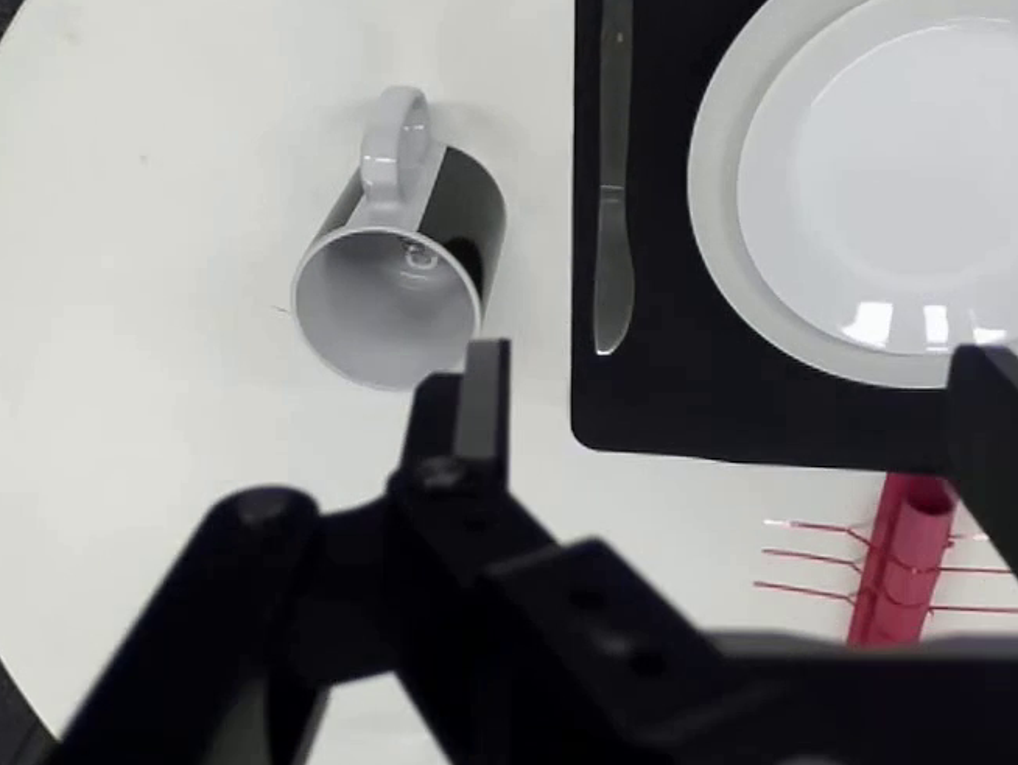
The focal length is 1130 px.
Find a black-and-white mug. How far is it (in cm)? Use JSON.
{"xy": [394, 273], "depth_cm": 52.2}
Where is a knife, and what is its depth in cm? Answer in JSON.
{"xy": [617, 5], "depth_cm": 51.5}
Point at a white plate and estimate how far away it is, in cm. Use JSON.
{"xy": [962, 148], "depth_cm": 52.3}
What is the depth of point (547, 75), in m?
0.54
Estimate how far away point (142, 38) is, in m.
0.56
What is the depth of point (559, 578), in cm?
9.9
